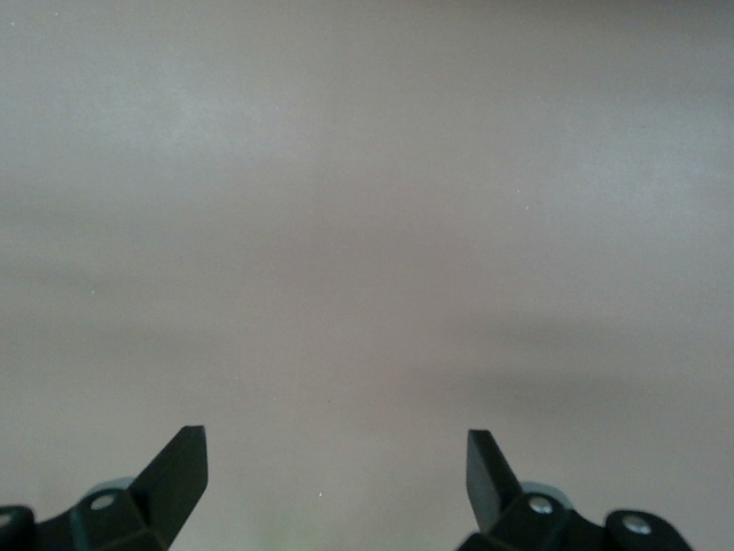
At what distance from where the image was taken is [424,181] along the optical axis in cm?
54.2

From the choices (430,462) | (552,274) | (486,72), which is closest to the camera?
(486,72)

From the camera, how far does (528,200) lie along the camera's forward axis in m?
0.54

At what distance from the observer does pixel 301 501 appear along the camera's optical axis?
620 millimetres

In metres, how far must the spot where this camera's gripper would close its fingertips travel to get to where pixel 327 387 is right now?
0.44

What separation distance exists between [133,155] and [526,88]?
484mm

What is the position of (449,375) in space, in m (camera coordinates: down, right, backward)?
(0.129, 0.104, -0.583)

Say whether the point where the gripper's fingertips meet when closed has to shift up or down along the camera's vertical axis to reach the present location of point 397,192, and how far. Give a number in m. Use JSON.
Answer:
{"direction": "up", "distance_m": 0.164}

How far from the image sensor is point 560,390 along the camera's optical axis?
0.58 meters

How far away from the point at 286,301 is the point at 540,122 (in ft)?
1.25

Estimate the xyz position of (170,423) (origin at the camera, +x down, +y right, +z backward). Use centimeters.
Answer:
(20.0, -27.5, -60.7)

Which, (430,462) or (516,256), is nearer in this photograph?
(516,256)

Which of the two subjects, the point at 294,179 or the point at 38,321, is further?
the point at 38,321

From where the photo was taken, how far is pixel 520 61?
20.30 inches

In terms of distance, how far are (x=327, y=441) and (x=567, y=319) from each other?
1.166 feet

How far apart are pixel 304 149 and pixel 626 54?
1.291ft

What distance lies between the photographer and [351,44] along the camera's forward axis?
0.52m

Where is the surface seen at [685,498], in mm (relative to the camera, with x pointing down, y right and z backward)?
(303, 431, -601)

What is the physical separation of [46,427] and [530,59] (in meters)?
0.80

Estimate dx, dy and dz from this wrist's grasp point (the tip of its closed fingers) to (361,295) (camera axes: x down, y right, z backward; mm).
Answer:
(-36, 1, -404)

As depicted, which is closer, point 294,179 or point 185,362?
point 294,179

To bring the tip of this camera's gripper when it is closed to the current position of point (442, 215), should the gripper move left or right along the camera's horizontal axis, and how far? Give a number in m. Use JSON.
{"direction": "right", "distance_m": 0.100}

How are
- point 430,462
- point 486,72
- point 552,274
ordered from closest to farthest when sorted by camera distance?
point 486,72, point 552,274, point 430,462

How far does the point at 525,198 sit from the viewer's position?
1.780ft

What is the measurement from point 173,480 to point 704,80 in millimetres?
659

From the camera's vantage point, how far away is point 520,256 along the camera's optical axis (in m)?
0.55

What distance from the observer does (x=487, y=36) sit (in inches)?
20.15
